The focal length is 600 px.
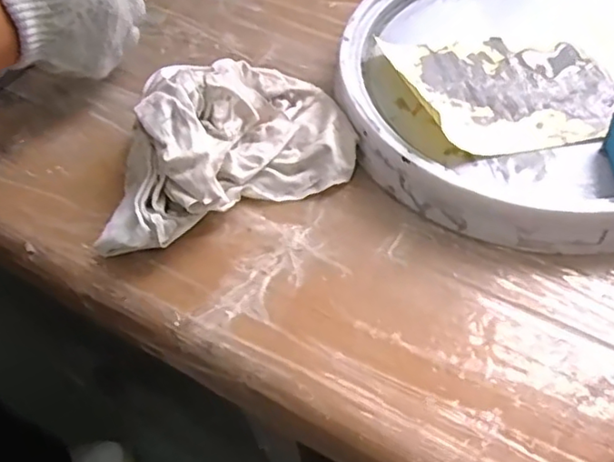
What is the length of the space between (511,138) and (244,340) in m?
0.223

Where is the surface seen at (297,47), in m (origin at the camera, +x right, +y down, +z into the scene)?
(-0.008, -0.157, 0.515)

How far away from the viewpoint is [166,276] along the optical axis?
14.97 inches

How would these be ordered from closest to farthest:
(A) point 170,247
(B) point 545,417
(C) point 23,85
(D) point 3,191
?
(B) point 545,417, (A) point 170,247, (D) point 3,191, (C) point 23,85

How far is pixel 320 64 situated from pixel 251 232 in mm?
179

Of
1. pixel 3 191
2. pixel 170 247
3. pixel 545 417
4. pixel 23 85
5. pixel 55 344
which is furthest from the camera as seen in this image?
pixel 55 344

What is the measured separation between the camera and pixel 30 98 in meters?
0.500

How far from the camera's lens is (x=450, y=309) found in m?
0.357

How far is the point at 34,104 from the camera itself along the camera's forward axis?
19.52 inches

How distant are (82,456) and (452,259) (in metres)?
0.865

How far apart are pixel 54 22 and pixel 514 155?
0.331 metres

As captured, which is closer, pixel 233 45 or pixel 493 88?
pixel 493 88

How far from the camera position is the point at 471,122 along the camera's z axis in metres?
0.418

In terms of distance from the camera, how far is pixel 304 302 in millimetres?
364

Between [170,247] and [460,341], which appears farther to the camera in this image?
[170,247]

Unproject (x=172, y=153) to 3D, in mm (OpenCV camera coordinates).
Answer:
(-83, -48, 368)

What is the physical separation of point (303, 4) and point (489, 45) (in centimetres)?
18.5

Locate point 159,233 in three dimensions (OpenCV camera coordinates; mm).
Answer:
(-91, 1, 368)

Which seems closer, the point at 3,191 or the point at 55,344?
the point at 3,191

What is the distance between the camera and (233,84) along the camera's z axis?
416mm

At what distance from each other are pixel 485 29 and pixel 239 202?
0.249 meters

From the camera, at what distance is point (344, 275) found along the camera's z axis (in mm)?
373

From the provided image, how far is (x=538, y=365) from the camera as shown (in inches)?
13.10
